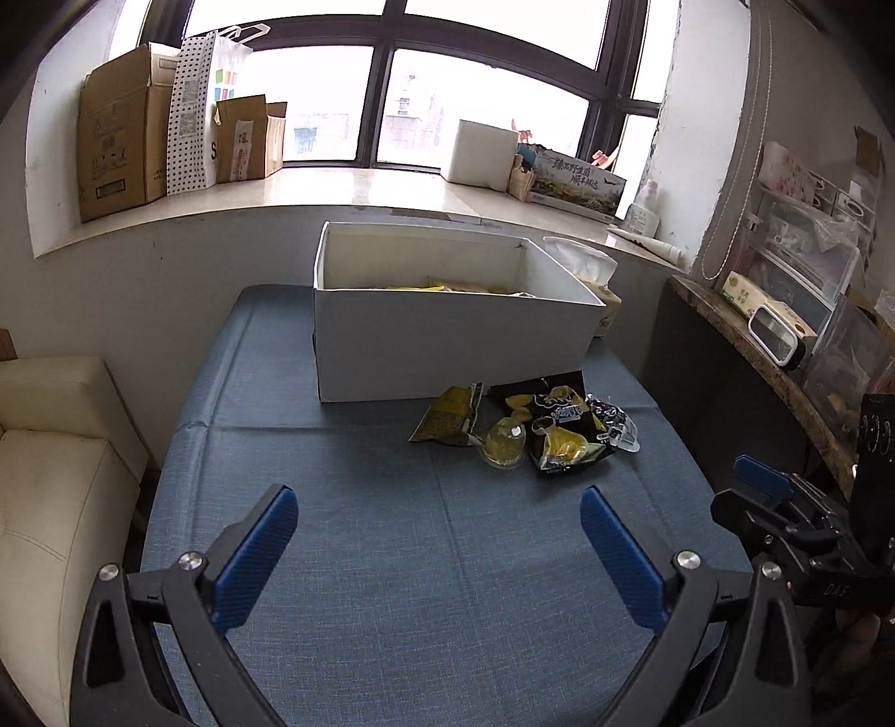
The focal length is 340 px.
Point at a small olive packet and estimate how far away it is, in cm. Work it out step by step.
Position in the image: (447, 421)
Endpoints: (444, 444), (446, 389)
Size in pixels = sqrt((446 - 444)^2 + (444 - 389)^2) = 55 px
Real size: about 4.8 cm
Depth = focal length * real size / size in pixels = 340 * 4.8 / 55 = 29.7 cm
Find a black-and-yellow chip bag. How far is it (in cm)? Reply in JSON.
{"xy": [559, 430], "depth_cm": 30.8}
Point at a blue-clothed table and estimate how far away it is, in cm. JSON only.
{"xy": [391, 559], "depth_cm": 22.1}
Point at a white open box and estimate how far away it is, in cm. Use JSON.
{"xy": [447, 335], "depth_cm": 30.2}
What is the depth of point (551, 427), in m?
0.31
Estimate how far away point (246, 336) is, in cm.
37.8
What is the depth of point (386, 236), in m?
0.42
